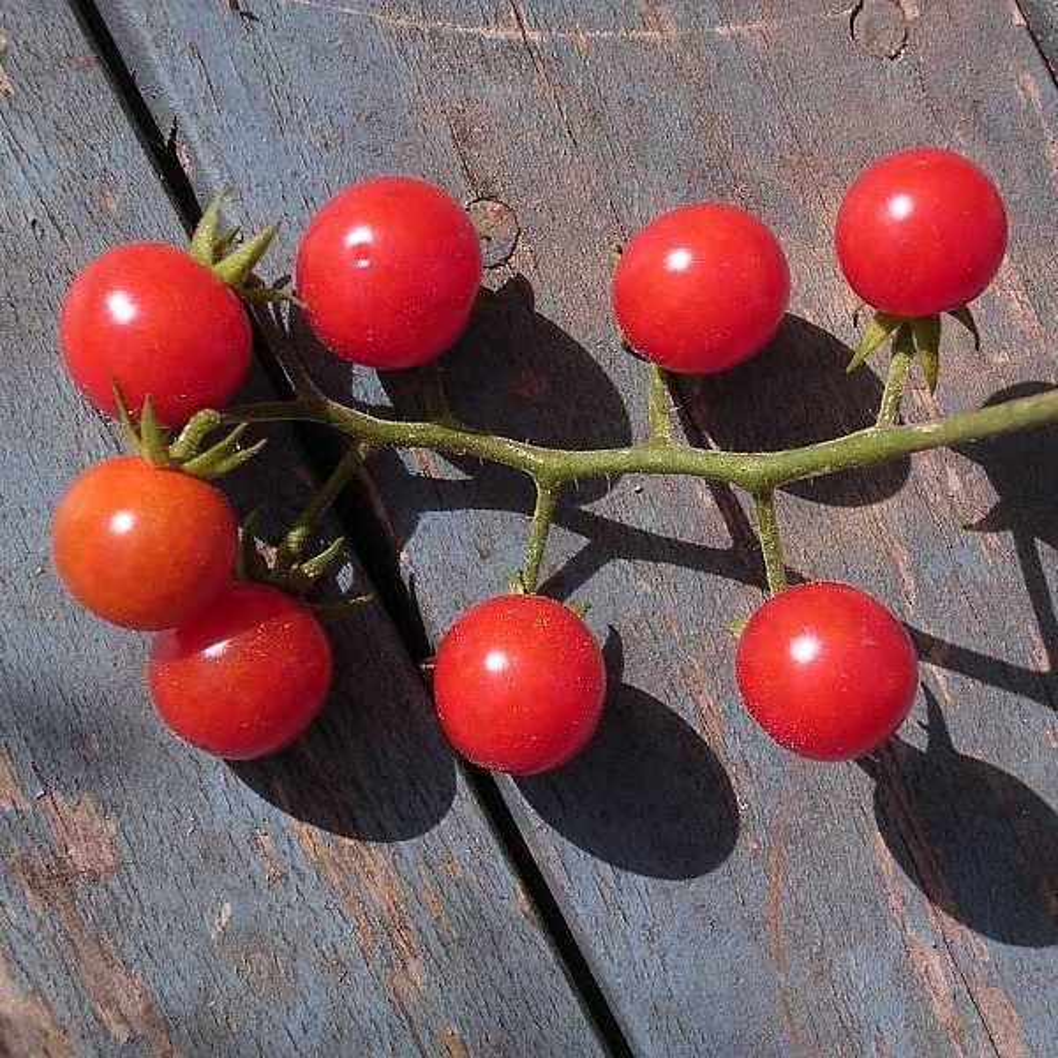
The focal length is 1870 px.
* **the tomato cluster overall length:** 114mm
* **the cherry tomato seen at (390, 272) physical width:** 23mm
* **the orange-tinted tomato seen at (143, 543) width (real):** 20mm
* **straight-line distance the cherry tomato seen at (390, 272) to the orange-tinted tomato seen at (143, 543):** 42mm
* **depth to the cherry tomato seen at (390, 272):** 216mm
